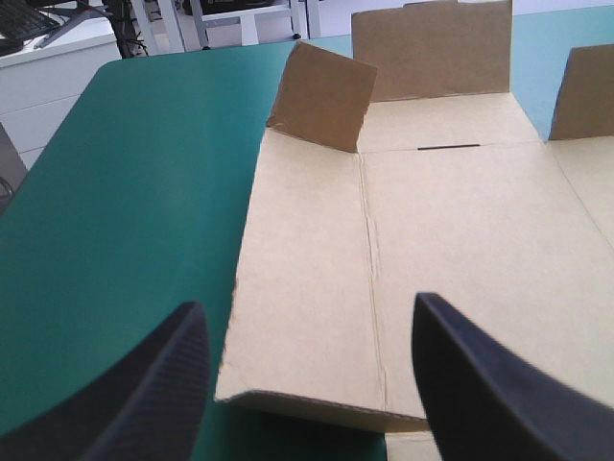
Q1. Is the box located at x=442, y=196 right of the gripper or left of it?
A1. Right

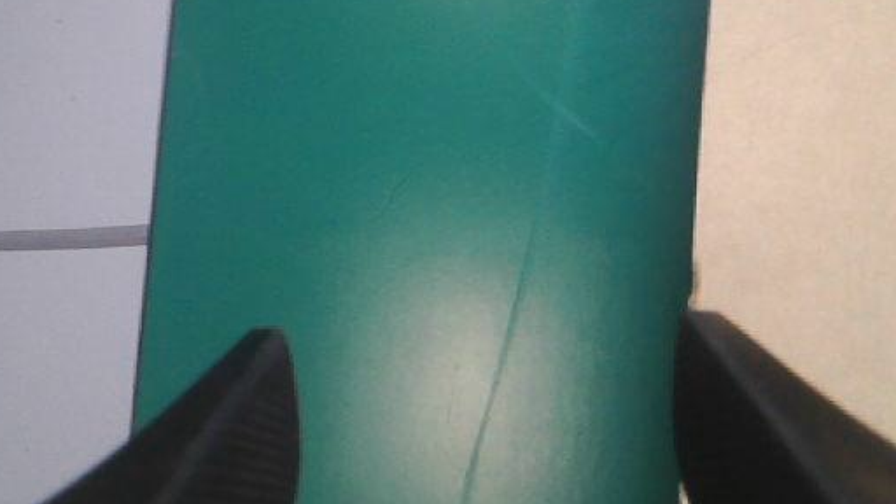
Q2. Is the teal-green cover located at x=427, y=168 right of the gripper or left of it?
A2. Left

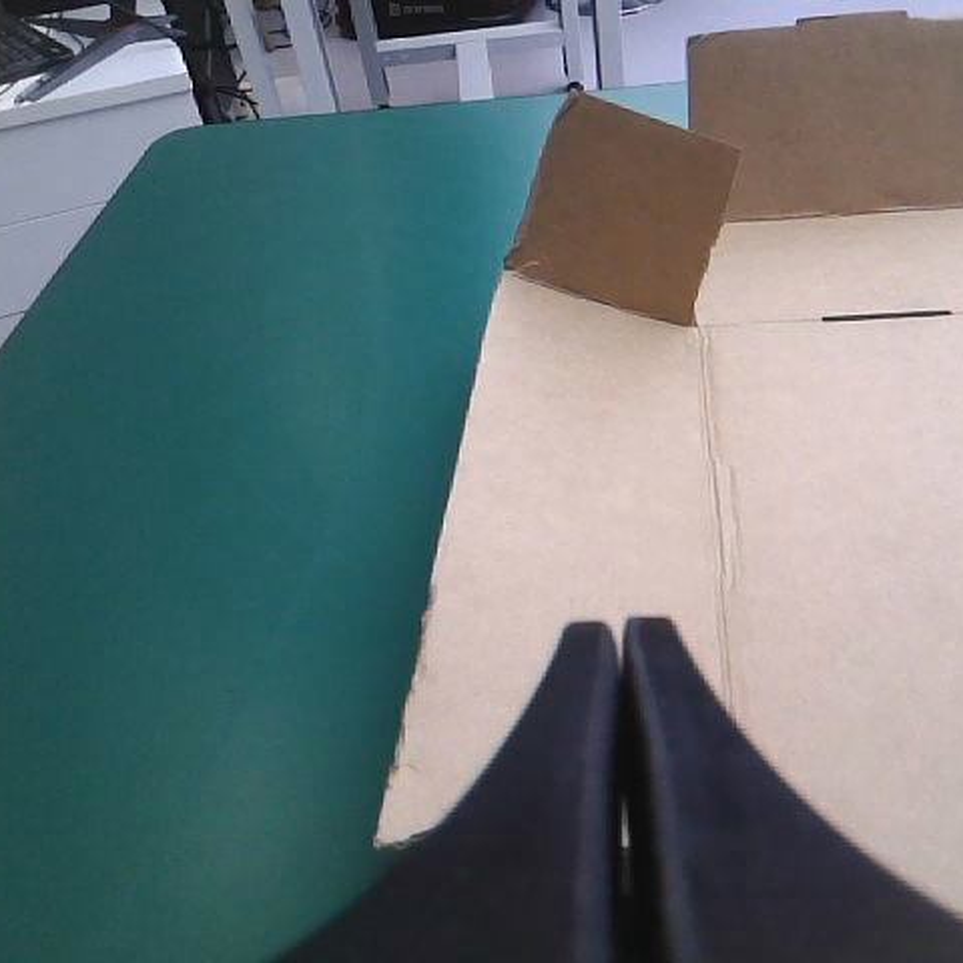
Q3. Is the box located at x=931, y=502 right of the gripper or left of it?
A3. Right

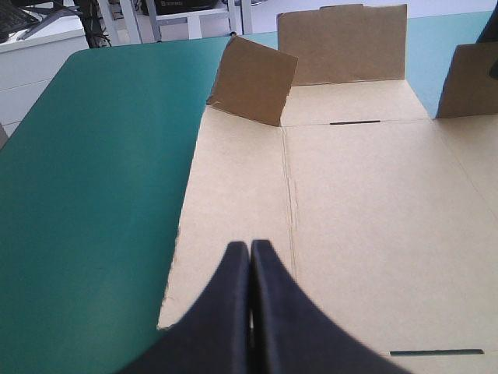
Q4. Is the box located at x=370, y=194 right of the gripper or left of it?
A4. Right

